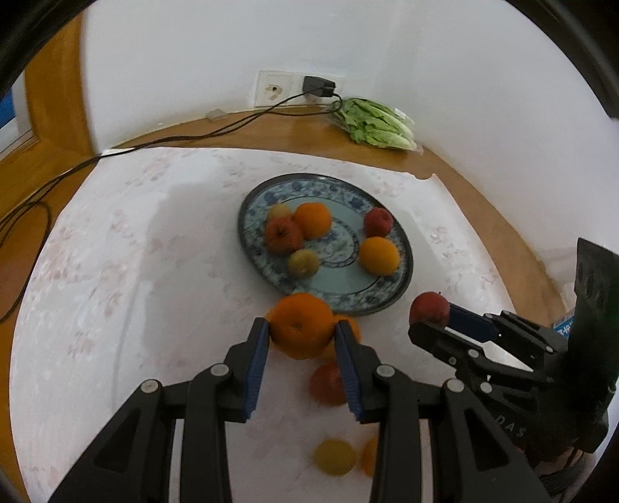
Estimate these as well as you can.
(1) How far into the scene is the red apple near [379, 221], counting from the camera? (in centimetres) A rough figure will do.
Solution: 22 centimetres.
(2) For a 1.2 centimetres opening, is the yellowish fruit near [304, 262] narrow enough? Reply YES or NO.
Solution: NO.
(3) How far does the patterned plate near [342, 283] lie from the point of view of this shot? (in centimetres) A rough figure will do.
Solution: 20 centimetres.
